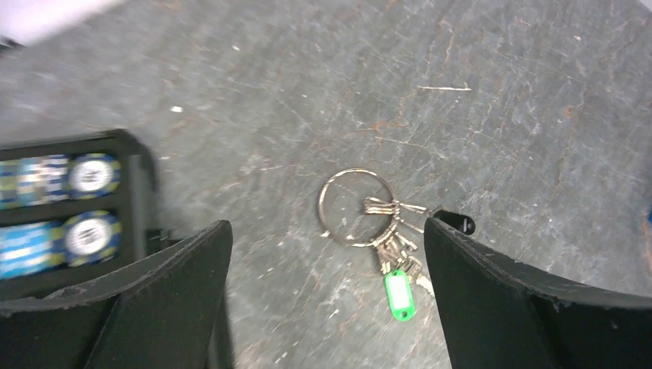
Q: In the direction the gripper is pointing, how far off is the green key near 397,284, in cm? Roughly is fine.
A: Close to 5 cm.
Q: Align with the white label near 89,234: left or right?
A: Should be left.
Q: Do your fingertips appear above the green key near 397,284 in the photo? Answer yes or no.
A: Yes.
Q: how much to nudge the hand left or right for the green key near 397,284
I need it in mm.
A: 68 mm right, more or less.
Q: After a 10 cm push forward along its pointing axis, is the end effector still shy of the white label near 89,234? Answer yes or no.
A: No
